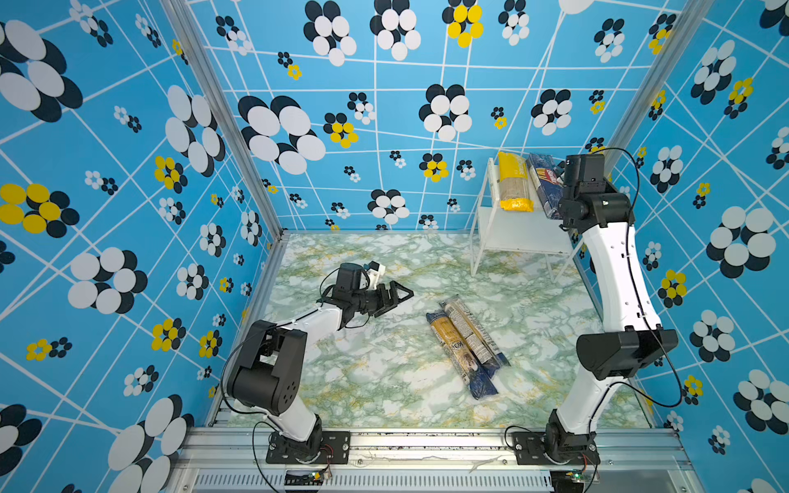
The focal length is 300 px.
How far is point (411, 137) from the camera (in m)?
0.965
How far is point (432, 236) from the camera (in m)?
1.218
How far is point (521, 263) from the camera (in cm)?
113.0
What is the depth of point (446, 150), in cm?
99.9
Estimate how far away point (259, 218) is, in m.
1.133
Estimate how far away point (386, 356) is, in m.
0.907
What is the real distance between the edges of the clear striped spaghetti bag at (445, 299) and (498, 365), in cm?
25.1
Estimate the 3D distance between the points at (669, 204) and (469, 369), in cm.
68.4
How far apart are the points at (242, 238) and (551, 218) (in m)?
0.959
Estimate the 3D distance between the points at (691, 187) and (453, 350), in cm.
72.2
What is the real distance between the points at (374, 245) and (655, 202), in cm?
88.6
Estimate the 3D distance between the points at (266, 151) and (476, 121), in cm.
67.9
